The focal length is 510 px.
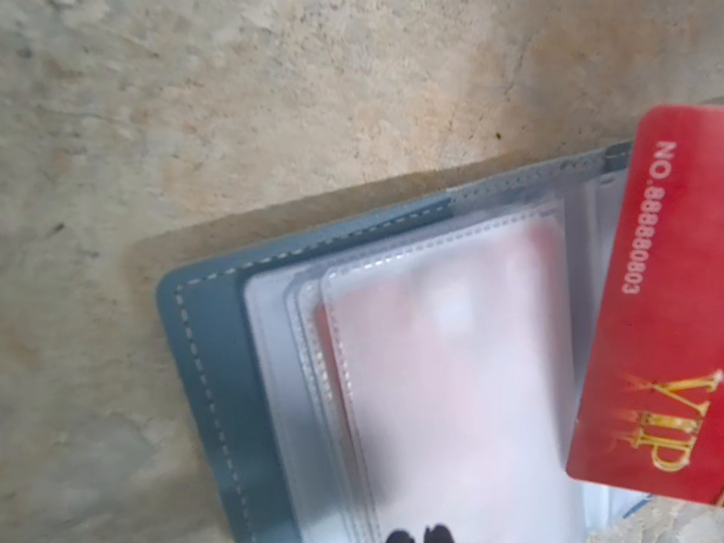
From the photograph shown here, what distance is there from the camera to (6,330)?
0.293ft

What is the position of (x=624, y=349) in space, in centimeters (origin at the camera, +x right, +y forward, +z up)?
(5.3, 9.6, -1.5)

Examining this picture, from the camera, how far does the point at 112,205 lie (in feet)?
0.295

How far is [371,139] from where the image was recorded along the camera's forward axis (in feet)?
0.335

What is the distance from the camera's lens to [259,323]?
0.305 feet

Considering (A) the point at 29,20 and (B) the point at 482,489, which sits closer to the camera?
(A) the point at 29,20

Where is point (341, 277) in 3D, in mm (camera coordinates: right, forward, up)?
(-3, 93, -1)

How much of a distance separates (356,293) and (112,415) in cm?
4.8

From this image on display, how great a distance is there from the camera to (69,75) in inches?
3.31

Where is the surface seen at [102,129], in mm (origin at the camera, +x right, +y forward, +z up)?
(-41, 87, 22)

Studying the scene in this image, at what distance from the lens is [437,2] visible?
0.100m

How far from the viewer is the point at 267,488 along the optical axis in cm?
10.3

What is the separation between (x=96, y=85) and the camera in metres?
0.086

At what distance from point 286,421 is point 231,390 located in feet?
0.038

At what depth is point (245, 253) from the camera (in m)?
0.093

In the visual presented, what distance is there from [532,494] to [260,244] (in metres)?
0.087

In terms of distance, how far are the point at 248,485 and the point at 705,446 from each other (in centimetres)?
9.4

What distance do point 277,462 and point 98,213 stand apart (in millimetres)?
53

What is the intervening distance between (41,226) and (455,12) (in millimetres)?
84

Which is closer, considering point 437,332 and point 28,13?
point 28,13

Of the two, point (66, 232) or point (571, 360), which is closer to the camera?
point (66, 232)
